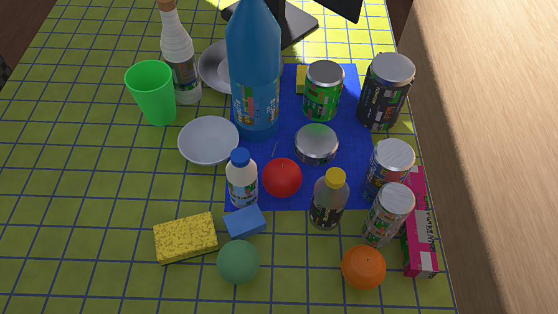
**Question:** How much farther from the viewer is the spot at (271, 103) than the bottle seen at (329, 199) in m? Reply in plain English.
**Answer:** The spot at (271, 103) sits deeper in the scene than the bottle seen at (329, 199), by 0.107 meters.

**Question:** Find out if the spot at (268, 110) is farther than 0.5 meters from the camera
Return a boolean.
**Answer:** True

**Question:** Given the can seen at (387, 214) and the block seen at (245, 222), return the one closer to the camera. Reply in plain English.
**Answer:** Out of the can seen at (387, 214) and the block seen at (245, 222), closest to the camera is the can.

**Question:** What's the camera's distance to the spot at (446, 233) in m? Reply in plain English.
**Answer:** In this image, the depth of the spot at (446, 233) is roughly 1.229 meters.

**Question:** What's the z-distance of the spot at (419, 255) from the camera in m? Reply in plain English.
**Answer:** The range from the camera to the spot at (419, 255) is 0.589 meters.

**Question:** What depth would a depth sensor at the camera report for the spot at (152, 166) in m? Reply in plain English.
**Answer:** Seen from the camera, the spot at (152, 166) lies at a depth of 0.716 meters.

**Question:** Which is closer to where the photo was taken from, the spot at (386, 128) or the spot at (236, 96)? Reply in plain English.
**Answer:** Comparing the spot at (386, 128) with the spot at (236, 96), the nearer to the camera is the spot at (236, 96).

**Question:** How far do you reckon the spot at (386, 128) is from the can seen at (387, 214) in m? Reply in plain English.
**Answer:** Measured point to point, the spot at (386, 128) and the can seen at (387, 214) are 0.278 meters apart.

